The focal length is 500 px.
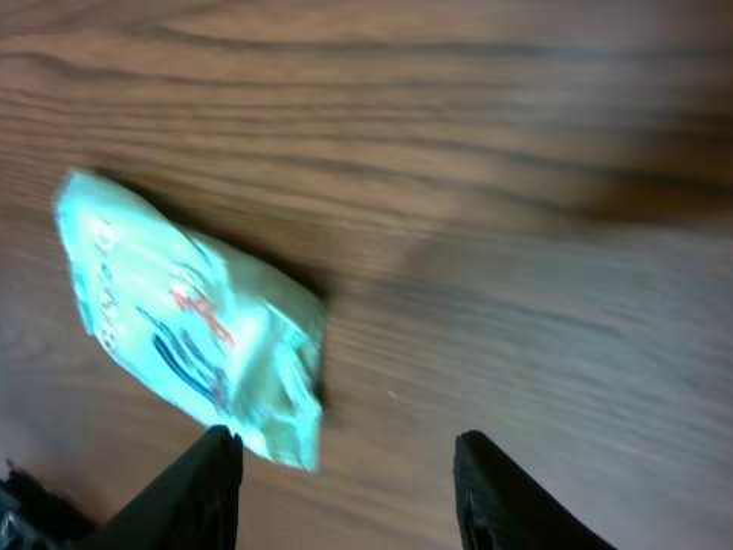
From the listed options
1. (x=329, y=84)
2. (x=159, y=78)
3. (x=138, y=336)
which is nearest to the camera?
(x=329, y=84)

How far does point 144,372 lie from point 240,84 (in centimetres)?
11.2

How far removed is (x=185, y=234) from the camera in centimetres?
15.3

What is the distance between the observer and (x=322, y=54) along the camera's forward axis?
0.12 metres

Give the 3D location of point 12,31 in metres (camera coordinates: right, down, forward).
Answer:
(-0.130, -0.089, 0.178)

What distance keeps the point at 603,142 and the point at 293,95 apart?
3.04 inches

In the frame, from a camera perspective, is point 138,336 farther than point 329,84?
Yes

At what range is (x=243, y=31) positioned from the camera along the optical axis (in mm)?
131

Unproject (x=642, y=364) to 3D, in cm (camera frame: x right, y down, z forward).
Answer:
(6.5, 2.1, 11.8)

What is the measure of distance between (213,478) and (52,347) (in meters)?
0.27

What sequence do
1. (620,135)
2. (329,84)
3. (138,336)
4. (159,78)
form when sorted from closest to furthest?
1. (620,135)
2. (329,84)
3. (159,78)
4. (138,336)

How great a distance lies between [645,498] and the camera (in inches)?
5.27

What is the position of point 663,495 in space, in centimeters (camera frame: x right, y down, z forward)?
(7.8, 5.8, 13.1)

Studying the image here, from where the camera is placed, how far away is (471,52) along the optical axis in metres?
0.11

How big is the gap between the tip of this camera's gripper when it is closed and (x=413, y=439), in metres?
0.08

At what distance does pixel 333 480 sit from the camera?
0.671 feet

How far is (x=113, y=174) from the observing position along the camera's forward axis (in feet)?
0.61

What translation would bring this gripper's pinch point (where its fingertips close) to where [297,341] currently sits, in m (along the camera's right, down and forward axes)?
(-0.020, -0.014, 0.056)

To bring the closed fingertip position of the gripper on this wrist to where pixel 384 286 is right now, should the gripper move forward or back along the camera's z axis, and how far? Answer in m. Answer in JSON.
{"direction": "forward", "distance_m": 0.050}

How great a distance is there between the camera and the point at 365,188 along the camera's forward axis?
13.4 cm

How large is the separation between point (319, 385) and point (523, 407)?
0.241 ft

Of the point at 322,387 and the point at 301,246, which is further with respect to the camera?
the point at 322,387

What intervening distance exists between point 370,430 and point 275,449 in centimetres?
3.4

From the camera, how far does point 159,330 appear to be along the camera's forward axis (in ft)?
0.55

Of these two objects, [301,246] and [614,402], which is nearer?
[614,402]

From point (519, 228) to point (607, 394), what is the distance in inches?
1.92

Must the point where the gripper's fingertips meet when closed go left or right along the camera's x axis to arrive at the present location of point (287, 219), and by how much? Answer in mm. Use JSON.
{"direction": "left", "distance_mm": 23}
